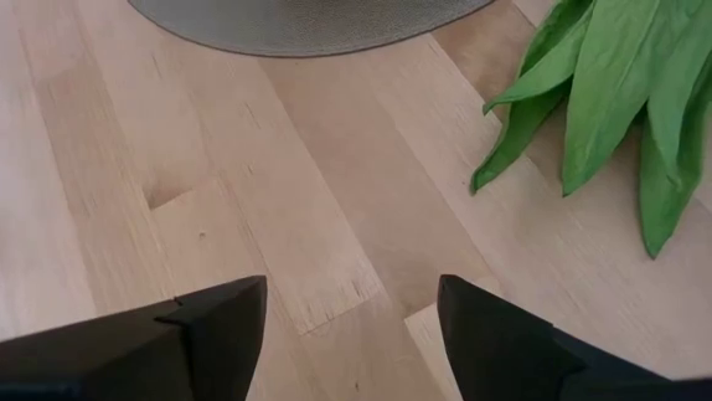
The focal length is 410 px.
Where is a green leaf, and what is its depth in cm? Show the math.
Pixel: (635, 26)
Endpoints: (577, 64), (644, 102)
Span in the image = sqrt((644 - 577)^2 + (102 - 64)^2) = 77 px
Real span: about 3.0 cm
Distance = focal length * real span / span in the image = 410 * 3.0 / 77 = 16.0 cm
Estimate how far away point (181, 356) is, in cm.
6.5
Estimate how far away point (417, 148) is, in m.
0.21
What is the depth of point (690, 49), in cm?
16.7
